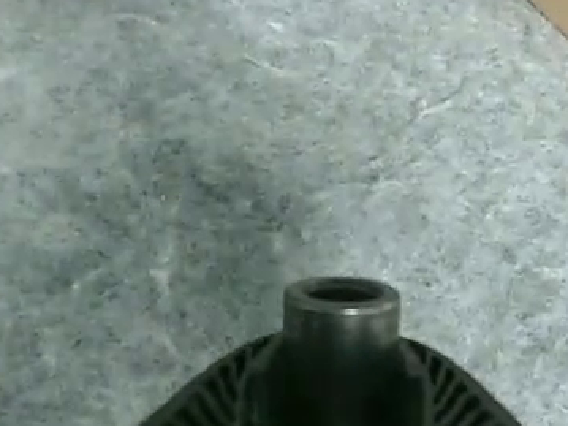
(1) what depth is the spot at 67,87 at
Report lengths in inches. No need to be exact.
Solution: Roughly 9 inches.
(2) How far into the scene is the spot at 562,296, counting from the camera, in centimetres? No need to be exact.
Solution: The camera is 21 centimetres from the spot at 562,296.
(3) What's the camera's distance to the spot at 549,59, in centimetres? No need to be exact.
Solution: The depth is 24 centimetres.
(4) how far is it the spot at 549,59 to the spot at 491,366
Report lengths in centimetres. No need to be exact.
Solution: 11 centimetres or so.
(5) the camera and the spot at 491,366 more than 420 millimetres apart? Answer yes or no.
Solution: No.
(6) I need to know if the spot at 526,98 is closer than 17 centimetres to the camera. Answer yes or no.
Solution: No.
